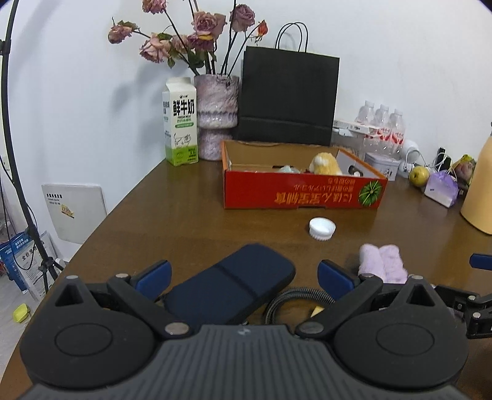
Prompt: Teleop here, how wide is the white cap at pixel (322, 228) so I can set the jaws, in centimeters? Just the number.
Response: 4.1

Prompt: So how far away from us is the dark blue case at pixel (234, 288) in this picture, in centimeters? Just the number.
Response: 20.7

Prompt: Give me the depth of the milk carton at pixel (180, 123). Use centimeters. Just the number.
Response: 54.0

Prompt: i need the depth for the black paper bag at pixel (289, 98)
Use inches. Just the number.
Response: 21.5

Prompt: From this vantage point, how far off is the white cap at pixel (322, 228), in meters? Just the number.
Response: 0.331

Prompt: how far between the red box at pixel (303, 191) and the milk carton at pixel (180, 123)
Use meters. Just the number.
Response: 0.353

